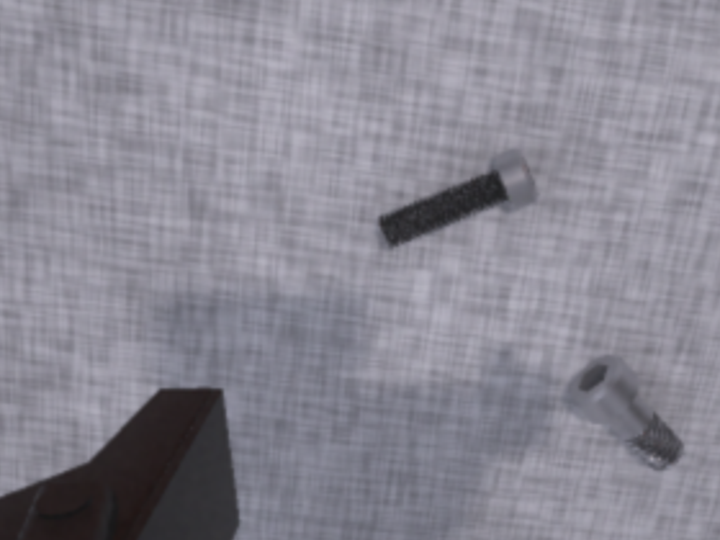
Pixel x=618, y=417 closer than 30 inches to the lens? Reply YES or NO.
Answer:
YES
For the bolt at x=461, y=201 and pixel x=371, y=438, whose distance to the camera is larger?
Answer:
pixel x=371, y=438
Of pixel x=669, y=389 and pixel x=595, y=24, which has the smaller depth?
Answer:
pixel x=595, y=24
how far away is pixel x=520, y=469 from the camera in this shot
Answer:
17.0 inches
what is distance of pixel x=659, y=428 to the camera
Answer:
15.4 inches
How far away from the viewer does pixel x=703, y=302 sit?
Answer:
15.2 inches
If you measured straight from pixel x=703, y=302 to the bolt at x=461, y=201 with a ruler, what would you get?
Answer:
4.9 inches
